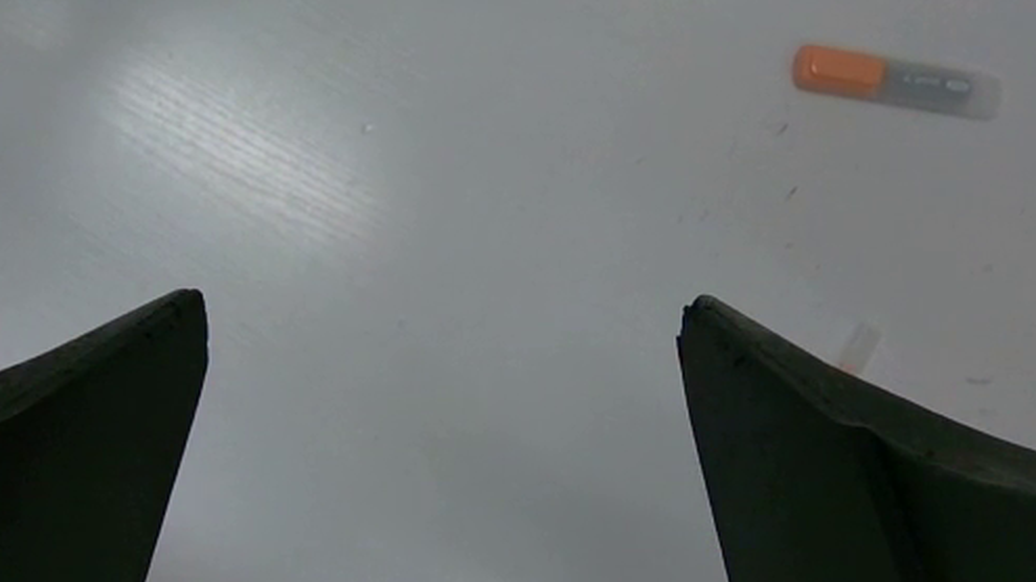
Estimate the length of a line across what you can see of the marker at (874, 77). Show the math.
Actual size ≈ 12.3 cm
Edges: (793, 64), (999, 99)
Size in the image = √((999 − 793)² + (99 − 64)²) = 209 px
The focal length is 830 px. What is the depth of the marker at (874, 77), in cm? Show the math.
Distance = focal length × actual size ÷ size in the image = 830 × 12.3 ÷ 209 = 48.8 cm
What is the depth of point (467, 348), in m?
0.446
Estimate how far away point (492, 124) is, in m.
0.458
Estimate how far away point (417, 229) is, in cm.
45.1
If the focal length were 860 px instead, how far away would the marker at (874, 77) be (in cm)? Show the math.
Distance = focal length × actual size ÷ size in the image = 860 × 12.3 ÷ 209 = 50.6 cm
